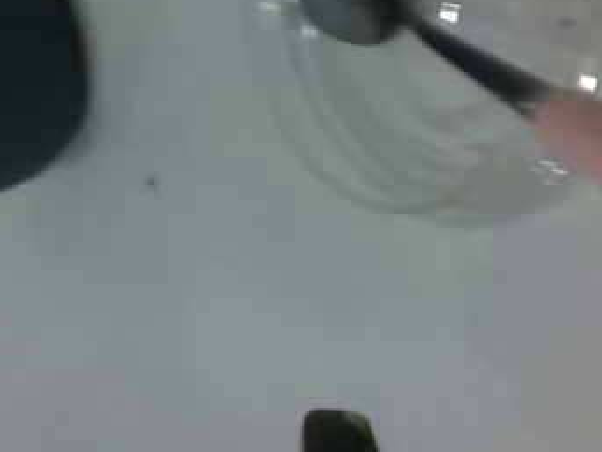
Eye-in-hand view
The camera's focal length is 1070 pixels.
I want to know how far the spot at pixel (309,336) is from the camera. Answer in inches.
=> The camera is 11.8 in from the spot at pixel (309,336).
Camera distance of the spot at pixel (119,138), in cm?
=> It's 34.8 cm away.
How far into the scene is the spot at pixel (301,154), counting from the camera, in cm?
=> 27.9 cm, roughly.
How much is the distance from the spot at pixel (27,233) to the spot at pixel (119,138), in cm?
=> Around 10.0 cm.
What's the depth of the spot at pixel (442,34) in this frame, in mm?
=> Around 230 mm.
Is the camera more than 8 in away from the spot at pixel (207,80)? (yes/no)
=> yes
